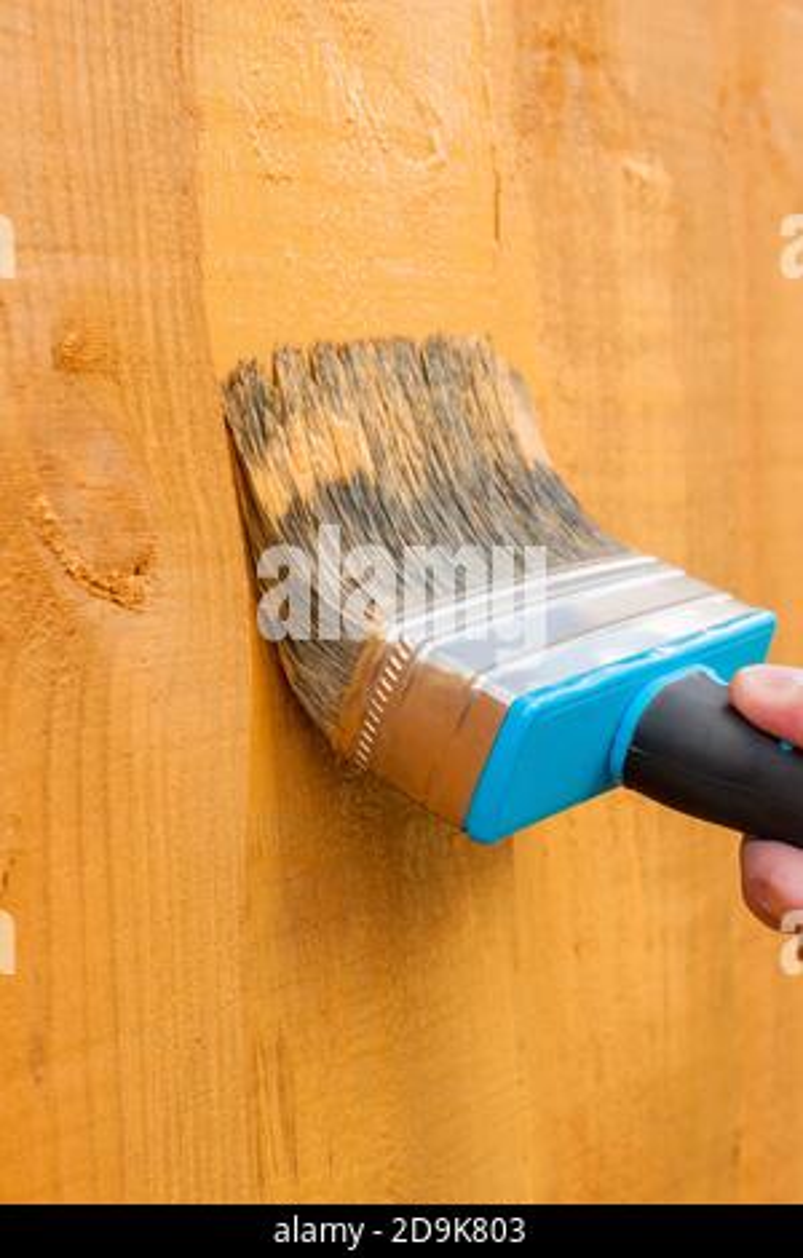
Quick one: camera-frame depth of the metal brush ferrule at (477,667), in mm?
503 millimetres
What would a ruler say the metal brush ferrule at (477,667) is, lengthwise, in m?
0.093 metres
